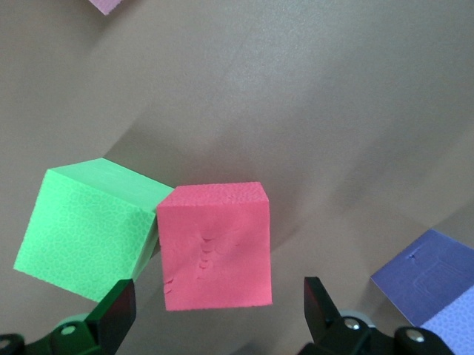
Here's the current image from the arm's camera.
Are the gripper fingertips closer than 0.052 m to the loose red block?
Yes.
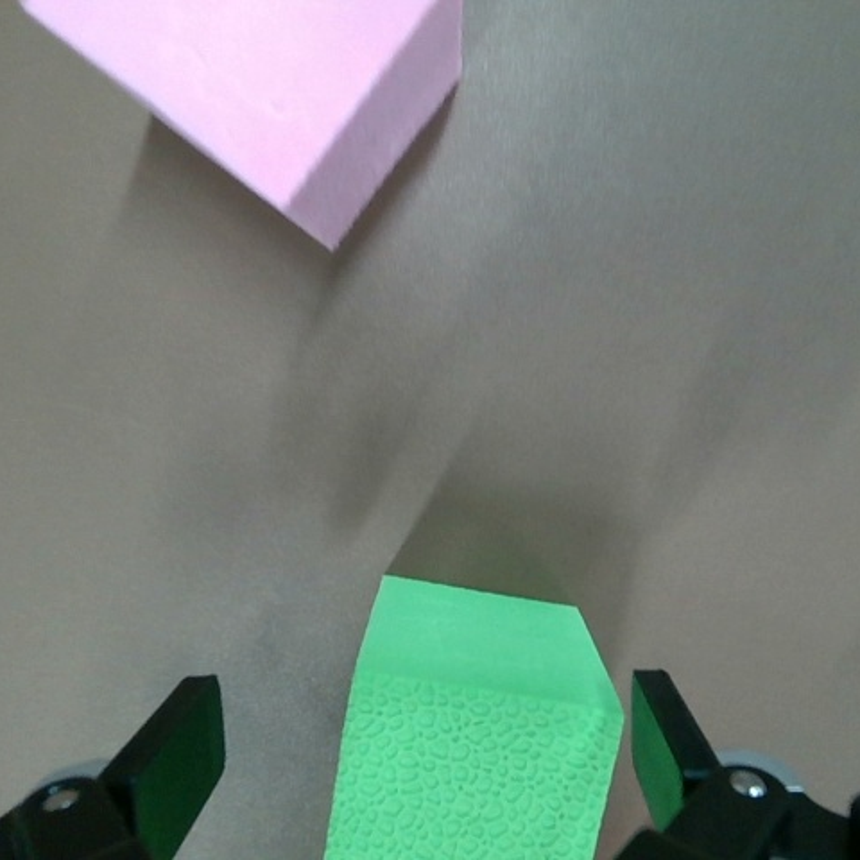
Are the gripper fingertips closer than 0.04 m to the green block at (470, 735)?
Yes.
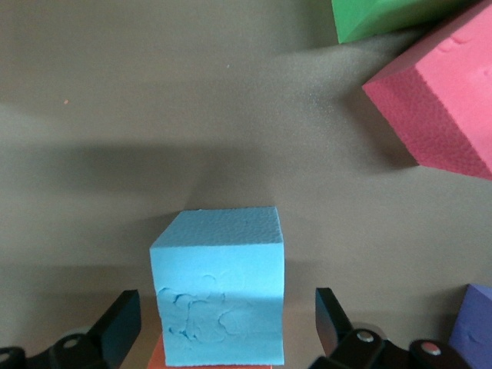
Are the gripper fingertips closer than 0.024 m to the orange block at (158, 355)?
No.
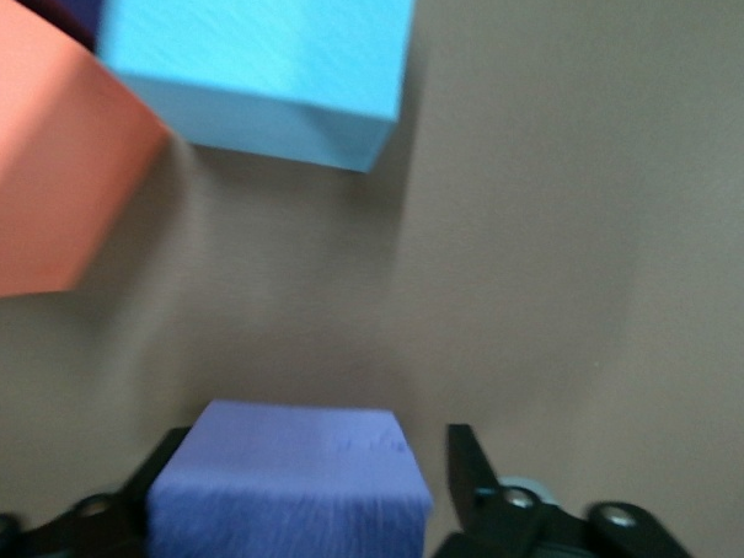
Are the gripper fingertips closer than 0.1 m to the purple block at (290, 466)?
Yes.
